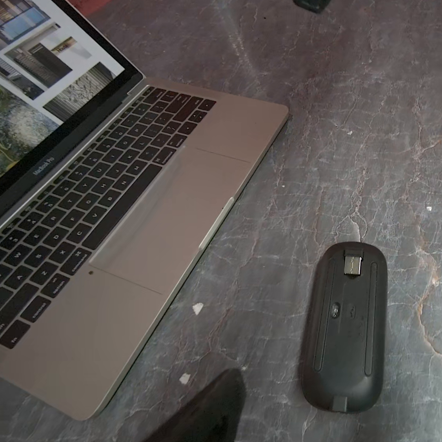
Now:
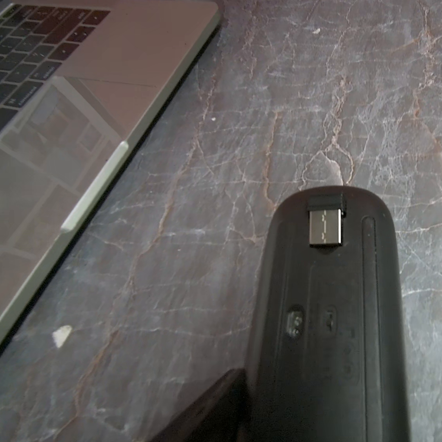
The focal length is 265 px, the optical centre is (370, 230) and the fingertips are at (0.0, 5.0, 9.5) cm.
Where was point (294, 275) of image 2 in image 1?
[335, 287]
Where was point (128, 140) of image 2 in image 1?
[234, 196]
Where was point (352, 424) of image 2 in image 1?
[359, 357]
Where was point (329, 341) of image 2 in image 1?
[350, 320]
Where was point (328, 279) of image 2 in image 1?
[352, 291]
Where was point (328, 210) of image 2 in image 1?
[355, 257]
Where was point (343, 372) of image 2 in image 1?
[356, 335]
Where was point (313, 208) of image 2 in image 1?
[347, 255]
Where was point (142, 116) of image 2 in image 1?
[242, 181]
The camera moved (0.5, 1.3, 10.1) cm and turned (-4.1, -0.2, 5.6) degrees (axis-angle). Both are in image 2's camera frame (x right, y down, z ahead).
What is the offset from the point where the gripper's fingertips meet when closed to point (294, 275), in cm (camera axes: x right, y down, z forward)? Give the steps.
Match in image 1: (335, 287)
Lens distortion: small
With the camera's turn undone = (335, 287) rotated by (4.1, 0.2, -5.6) degrees = (341, 270)
Shift in x = 341 - 294 = 47 px
Pixels from centre = 341 - 370 = -29 px
Depth = (focal length * move right - pixels from centre * move ahead) / shift = (265 * 0.5 - (-29) * 10.1) / 47 = (132.5 - (-292.9)) / 47 = 425.4 / 47 = 9.1 cm
Right of the camera = (x - centre x) * depth / focal length = (294 - 370) * 9.1 / 265 = -2.6 cm
Down from the camera = (y - centre y) * depth / focal length = (275 - 230) * 9.1 / 265 = 1.5 cm
Offset = (right, down, depth) - fingertips = (-2.6, 1.5, 9.1) - (0.0, 5.0, 9.5) = (-2.6, -3.5, -0.4) cm
Would closing now pinch that exact spot? no
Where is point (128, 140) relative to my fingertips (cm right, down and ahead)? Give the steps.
Match in image 1: (234, 196)
Lens distortion: small
With the camera's turn undone = (234, 196) rotated by (4.1, 0.2, -5.6) degrees = (230, 190)
Shift in x = 230 - 128 = 102 px
Pixels from centre = 230 - 370 = -140 px
Depth = (focal length * move right - pixels from centre * move ahead) / shift = (265 * 0.5 - (-140) * 10.1) / 102 = (132.5 - (-1414)) / 102 = 1546.5 / 102 = 15.2 cm
Right of the camera ≈ -13.9 cm
Down from the camera ≈ -4.8 cm
Offset = (right, down, depth) - fingertips = (-13.9, -4.8, 15.2) - (0.0, 5.0, 9.5) = (-13.9, -9.8, 5.7) cm
Would closing now pinch that exact spot? no
